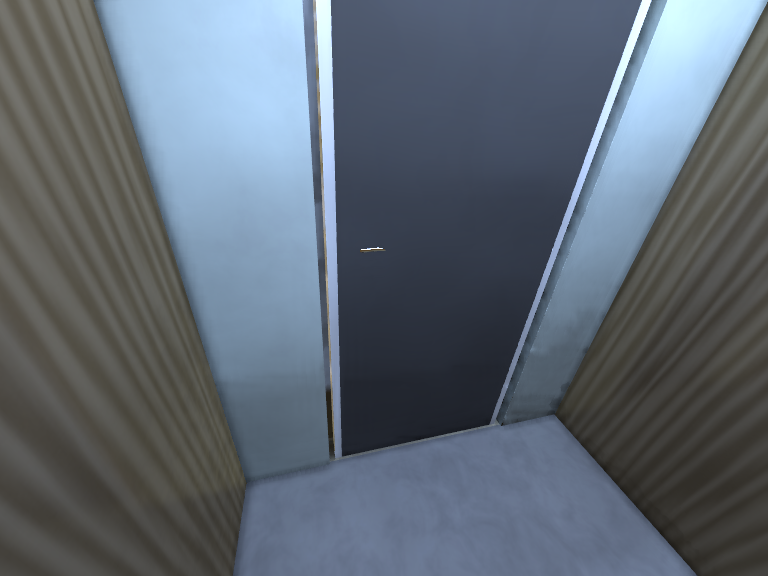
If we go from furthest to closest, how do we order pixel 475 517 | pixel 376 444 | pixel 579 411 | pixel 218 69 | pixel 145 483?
pixel 579 411
pixel 376 444
pixel 475 517
pixel 218 69
pixel 145 483

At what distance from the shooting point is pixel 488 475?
4.239 ft

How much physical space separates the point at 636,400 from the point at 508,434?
579 mm

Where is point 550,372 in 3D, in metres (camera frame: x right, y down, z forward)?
(0.815, 0.414, 1.393)

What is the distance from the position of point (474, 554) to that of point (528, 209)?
1.25 metres

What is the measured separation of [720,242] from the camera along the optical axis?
908 mm

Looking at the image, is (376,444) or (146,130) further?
(376,444)

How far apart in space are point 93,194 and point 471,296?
3.312 feet

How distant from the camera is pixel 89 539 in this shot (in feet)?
1.31

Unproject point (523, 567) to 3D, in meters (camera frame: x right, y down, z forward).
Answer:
(0.500, 1.002, 1.019)

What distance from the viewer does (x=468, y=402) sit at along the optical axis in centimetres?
137.6

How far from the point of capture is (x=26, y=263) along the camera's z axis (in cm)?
34.0

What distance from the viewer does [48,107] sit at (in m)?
0.39

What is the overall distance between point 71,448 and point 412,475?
3.996 feet

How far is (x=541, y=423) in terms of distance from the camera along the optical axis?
1.55 metres

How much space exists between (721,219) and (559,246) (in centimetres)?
45.4

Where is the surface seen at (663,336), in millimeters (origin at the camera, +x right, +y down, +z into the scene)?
(1057, 183, 1075)

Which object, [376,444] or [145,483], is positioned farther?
[376,444]

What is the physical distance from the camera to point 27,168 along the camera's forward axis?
1.147 feet

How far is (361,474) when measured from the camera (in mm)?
1265

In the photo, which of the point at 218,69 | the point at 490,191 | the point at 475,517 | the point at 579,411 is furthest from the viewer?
the point at 579,411

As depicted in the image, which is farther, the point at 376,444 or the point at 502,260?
the point at 376,444

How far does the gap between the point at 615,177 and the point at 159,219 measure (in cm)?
132.8
